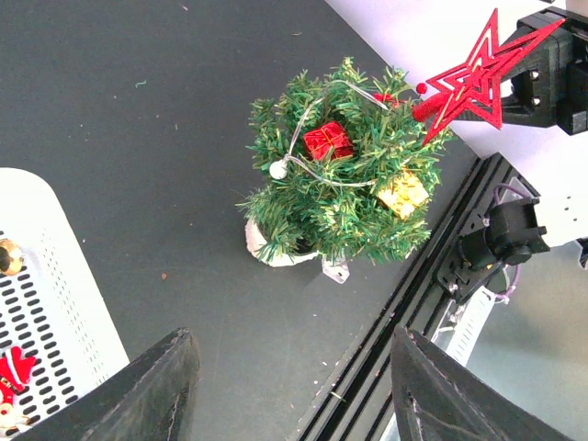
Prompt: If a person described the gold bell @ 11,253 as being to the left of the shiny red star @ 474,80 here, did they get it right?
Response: yes

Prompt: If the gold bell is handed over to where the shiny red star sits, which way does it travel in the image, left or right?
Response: right

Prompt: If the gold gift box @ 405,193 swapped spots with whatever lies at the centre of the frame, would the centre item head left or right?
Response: right

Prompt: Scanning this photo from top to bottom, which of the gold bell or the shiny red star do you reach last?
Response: the gold bell

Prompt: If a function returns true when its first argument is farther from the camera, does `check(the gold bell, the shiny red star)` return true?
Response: yes

